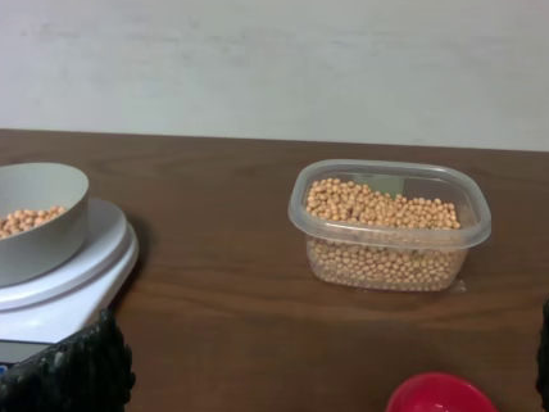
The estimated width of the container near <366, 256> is 0.150m.
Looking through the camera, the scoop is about 0.243m away.
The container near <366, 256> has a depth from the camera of 0.327m.
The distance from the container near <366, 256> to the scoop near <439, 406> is 0.120m.
